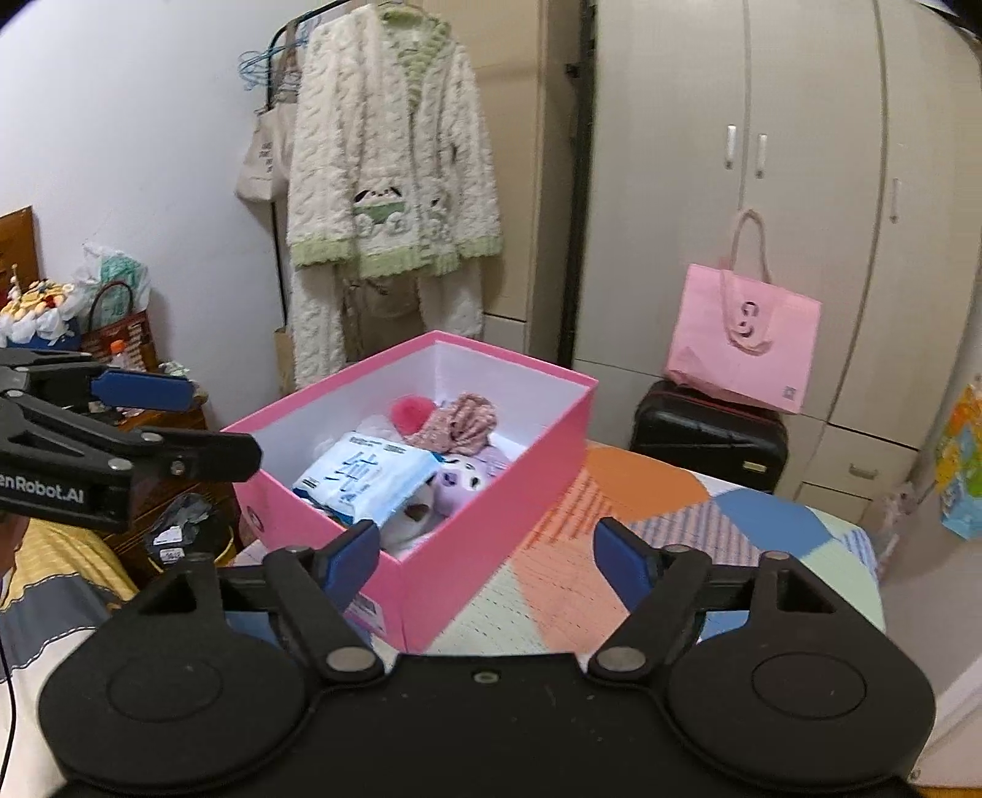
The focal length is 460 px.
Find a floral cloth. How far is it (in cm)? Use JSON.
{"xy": [461, 421], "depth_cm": 42.0}
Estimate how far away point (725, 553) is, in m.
0.38
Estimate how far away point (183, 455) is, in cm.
12.6
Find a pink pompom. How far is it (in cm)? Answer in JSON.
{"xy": [412, 409], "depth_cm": 49.3}
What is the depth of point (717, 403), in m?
0.92
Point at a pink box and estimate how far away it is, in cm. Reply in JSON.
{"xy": [509, 491], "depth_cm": 32.2}
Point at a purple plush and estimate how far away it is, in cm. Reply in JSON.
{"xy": [464, 479], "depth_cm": 40.7}
